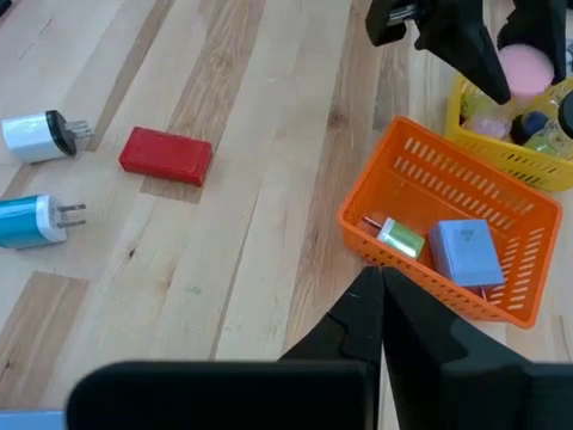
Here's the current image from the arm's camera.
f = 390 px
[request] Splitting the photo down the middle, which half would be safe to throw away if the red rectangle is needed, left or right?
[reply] Right
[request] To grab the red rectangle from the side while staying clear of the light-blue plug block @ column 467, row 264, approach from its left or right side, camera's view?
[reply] Left
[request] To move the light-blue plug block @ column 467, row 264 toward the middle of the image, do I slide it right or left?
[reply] Left
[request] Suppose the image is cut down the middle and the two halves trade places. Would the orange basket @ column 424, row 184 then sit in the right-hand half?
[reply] No
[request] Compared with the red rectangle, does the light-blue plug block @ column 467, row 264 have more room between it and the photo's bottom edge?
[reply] No
